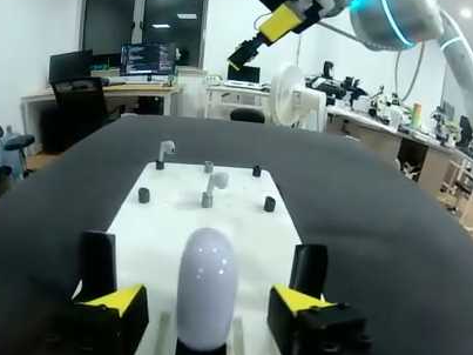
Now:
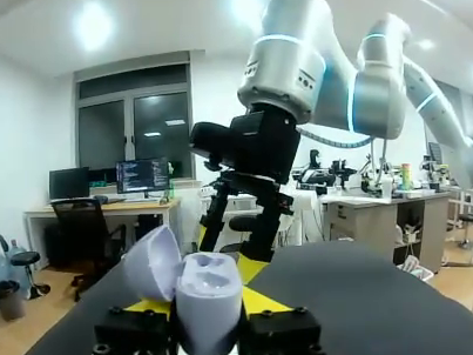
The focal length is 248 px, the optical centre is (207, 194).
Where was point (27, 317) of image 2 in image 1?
hidden
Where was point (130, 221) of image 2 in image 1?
[130, 102]
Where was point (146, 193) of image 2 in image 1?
[149, 76]
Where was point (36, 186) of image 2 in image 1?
[36, 72]
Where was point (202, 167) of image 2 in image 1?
[211, 58]
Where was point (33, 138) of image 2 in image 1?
[36, 25]
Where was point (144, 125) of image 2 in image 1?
[155, 13]
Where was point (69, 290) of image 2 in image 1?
hidden
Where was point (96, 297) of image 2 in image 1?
[91, 144]
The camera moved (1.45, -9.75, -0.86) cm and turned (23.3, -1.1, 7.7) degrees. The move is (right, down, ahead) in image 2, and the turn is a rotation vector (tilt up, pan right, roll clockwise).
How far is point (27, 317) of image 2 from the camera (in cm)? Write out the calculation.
Match in image 1: hidden, so can't triangulate
Depth by eye ≈ 133.6 cm
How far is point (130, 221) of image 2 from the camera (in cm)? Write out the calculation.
Match in image 1: (130, 102)
Lens distortion: too large to triangulate
Depth by eye ≈ 229.4 cm
